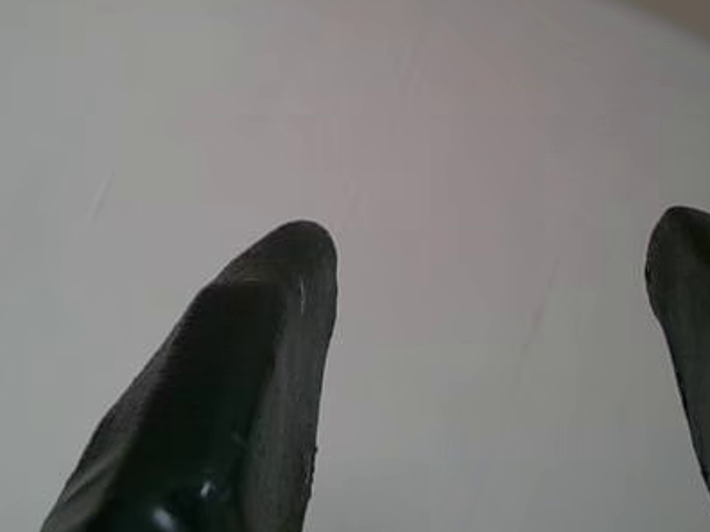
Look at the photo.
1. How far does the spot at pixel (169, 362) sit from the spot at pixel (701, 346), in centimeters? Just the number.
5.9
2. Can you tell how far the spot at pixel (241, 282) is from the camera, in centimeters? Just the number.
7.8
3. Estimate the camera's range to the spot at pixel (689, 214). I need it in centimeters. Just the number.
9.3
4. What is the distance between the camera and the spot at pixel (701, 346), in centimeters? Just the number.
8.3
